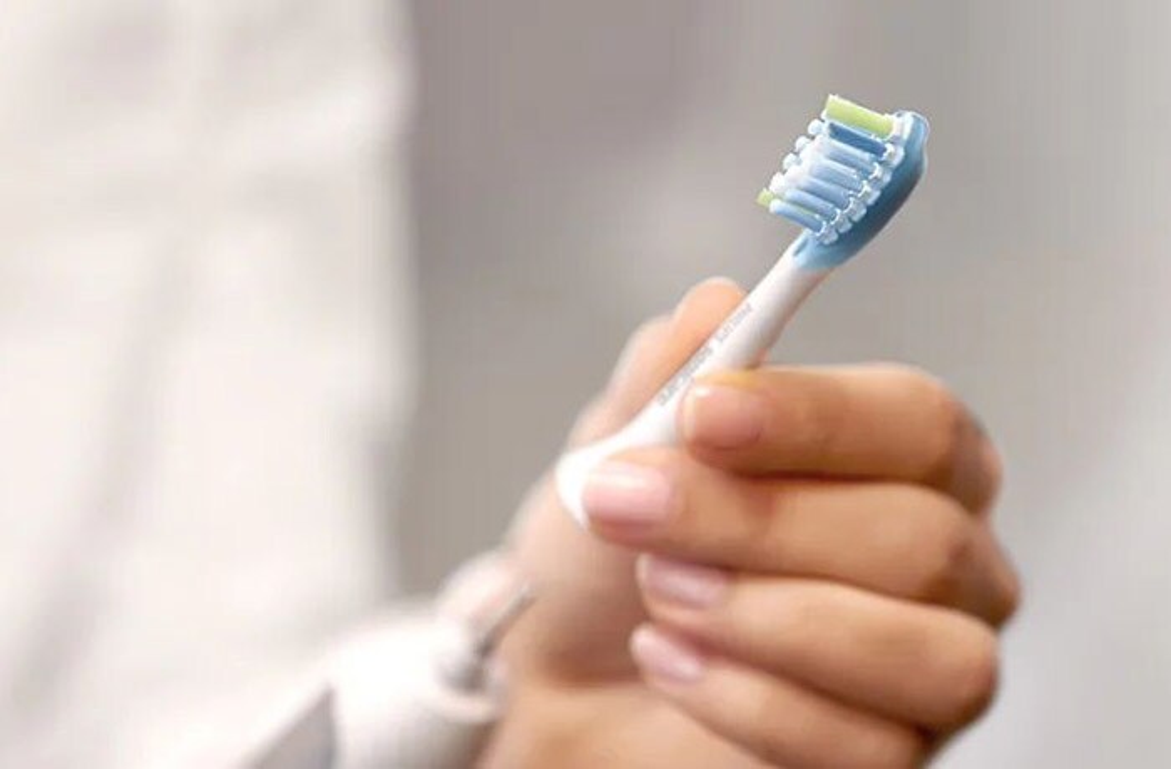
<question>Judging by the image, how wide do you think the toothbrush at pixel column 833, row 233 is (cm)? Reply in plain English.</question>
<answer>The toothbrush at pixel column 833, row 233 is approximately 1.5 cm in width.</answer>
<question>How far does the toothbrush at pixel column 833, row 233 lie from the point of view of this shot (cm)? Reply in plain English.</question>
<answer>Relative to the camera, the toothbrush at pixel column 833, row 233 sits at a depth of 36.3 cm.</answer>
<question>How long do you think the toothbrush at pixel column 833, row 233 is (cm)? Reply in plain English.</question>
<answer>The longest measurement of the toothbrush at pixel column 833, row 233 is around 7.4 cm.</answer>
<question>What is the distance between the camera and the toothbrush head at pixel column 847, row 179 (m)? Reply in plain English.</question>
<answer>The distance between the lens and the toothbrush head at pixel column 847, row 179 is 0.358 m.</answer>
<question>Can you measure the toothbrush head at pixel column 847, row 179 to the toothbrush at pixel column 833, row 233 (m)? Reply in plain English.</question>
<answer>Straight-line distance, the toothbrush head at pixel column 847, row 179 to the toothbrush at pixel column 833, row 233: 0.009 m.</answer>
